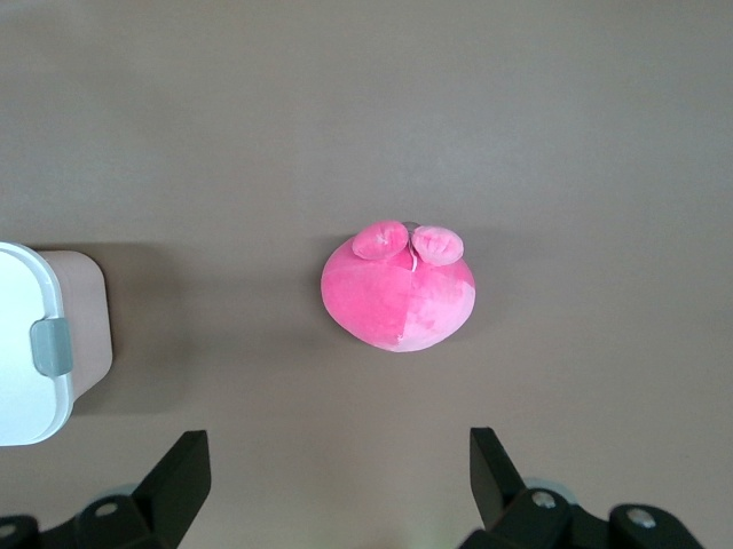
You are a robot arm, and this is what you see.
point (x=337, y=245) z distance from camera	620 millimeters
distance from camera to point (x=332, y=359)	645 millimeters
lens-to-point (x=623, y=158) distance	595 millimeters
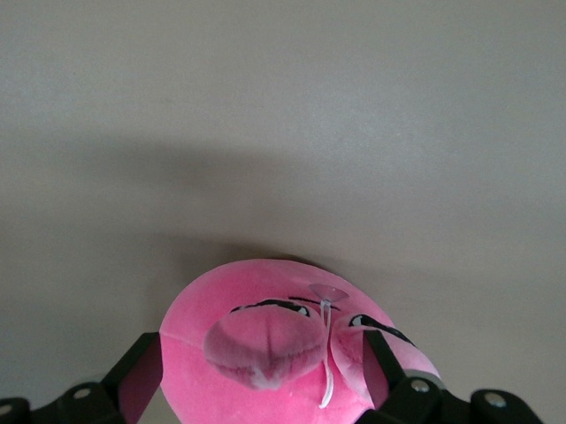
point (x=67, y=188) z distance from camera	295 millimeters
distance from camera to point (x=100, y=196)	297 millimeters
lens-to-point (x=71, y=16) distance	269 millimeters
